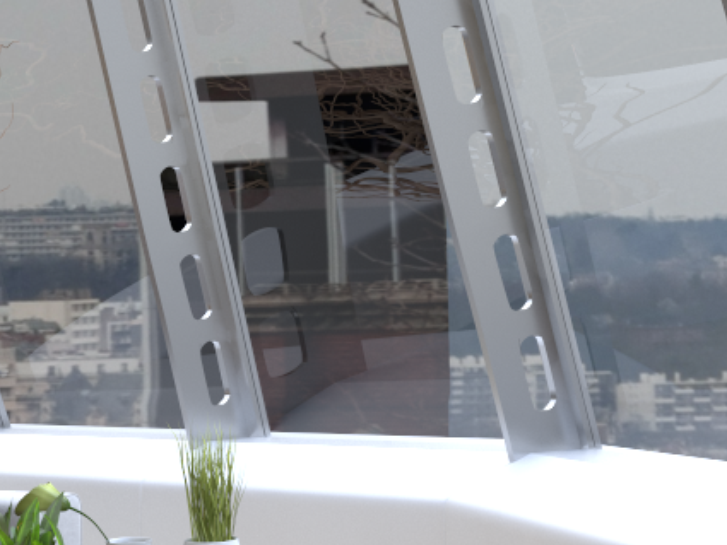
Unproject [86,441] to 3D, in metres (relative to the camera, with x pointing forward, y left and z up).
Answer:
(5.33, 0.96, -0.59)

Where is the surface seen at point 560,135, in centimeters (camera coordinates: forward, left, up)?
(398, -52, 36)

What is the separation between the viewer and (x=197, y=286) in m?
5.16

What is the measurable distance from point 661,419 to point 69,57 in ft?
8.11

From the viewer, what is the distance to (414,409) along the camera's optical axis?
4744 mm

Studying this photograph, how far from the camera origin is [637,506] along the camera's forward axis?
3369 millimetres

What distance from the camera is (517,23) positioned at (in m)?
4.01

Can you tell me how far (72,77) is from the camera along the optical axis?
5.24 m

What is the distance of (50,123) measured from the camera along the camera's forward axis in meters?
5.38

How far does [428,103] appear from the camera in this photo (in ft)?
13.3

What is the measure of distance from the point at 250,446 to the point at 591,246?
56.3 inches

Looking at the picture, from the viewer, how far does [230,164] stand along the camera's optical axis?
4.92m

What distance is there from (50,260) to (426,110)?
6.72 ft

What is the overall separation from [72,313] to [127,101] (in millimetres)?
1106

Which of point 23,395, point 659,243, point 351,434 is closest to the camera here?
point 659,243

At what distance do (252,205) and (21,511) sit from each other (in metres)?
1.99

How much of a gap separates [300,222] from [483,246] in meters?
0.85

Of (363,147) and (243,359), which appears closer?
(363,147)

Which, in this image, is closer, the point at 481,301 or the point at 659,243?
the point at 659,243

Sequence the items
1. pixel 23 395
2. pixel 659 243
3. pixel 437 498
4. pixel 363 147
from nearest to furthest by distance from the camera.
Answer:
pixel 659 243
pixel 437 498
pixel 363 147
pixel 23 395

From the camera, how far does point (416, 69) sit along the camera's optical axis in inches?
159

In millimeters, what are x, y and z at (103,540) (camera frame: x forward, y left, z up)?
(4881, 823, -851)

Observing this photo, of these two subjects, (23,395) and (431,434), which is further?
(23,395)
